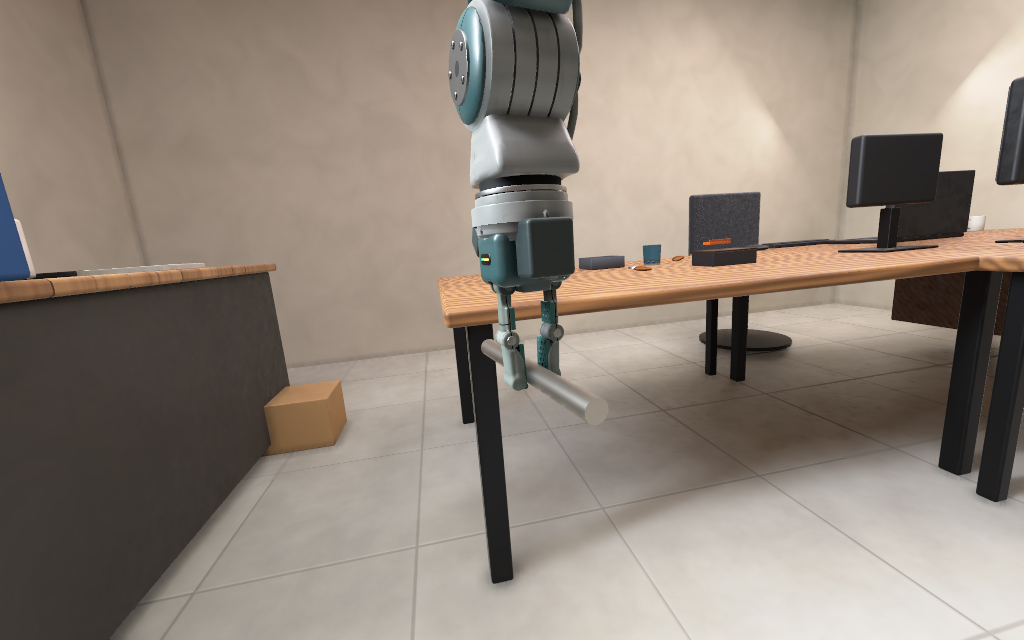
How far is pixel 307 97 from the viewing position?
9.812 feet

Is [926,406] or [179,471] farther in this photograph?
[926,406]

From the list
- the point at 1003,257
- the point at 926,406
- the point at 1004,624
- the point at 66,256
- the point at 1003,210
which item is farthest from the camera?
the point at 1003,210

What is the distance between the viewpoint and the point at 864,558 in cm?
102.5

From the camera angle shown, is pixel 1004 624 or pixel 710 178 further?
pixel 710 178

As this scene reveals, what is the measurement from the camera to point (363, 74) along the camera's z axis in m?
3.039

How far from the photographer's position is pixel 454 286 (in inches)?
54.72

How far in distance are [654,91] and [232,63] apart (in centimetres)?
339.6

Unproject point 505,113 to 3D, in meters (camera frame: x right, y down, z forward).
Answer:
(-0.004, -0.126, 0.237)

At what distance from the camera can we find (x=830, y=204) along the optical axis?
4.078m

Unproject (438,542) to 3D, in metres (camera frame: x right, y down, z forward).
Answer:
(-0.224, 0.680, 1.193)

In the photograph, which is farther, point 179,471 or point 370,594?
point 179,471

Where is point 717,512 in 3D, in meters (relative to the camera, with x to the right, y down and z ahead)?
(0.648, 0.607, 1.232)

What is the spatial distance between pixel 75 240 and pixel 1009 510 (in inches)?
175.84

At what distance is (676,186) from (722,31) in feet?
4.606

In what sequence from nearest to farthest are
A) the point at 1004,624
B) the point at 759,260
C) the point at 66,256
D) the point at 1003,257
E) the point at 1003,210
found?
the point at 1004,624 < the point at 1003,257 < the point at 759,260 < the point at 66,256 < the point at 1003,210

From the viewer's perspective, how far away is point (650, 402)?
2084 mm

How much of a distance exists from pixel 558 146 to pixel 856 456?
6.143ft

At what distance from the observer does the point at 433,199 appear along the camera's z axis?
329.5 centimetres

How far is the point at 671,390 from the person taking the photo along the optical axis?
2.223m

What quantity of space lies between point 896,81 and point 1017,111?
316.4cm

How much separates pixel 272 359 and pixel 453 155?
2.183m

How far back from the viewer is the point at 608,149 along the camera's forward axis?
3.518m
